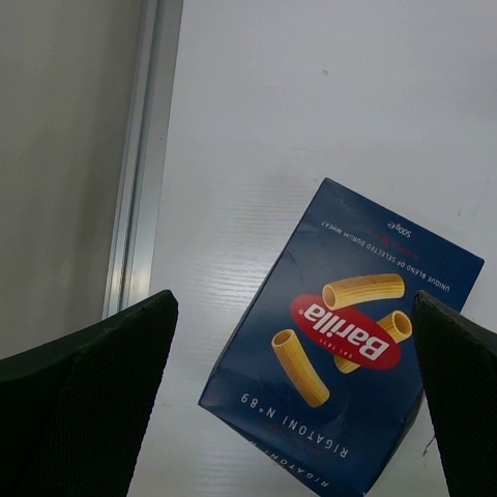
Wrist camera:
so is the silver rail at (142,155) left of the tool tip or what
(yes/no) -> yes
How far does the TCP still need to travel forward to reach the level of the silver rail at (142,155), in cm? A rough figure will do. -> Around 25cm forward.
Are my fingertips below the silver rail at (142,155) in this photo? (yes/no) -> Yes.
